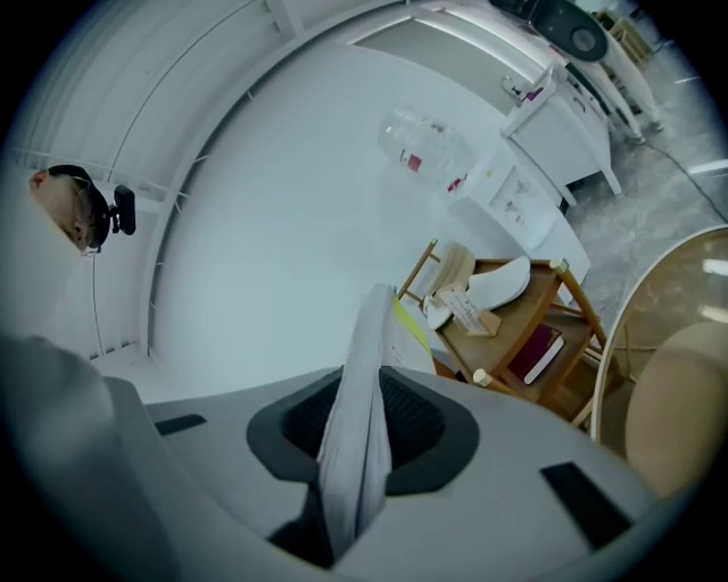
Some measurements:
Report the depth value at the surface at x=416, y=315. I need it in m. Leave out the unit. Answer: 0.985
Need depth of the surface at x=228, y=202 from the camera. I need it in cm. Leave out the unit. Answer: 100.7
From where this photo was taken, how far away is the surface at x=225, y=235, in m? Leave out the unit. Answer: 1.033
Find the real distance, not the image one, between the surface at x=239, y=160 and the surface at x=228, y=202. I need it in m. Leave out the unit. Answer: 0.351
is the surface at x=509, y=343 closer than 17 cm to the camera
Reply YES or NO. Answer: NO
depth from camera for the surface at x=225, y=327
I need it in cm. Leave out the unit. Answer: 110.9
